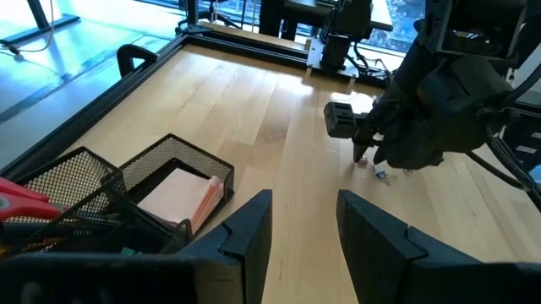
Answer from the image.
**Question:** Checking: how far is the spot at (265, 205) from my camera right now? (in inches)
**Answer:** 3.5

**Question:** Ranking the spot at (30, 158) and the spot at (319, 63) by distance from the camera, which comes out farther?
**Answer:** spot at (319, 63)

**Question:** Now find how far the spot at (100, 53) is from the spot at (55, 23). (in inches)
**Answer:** 25.7

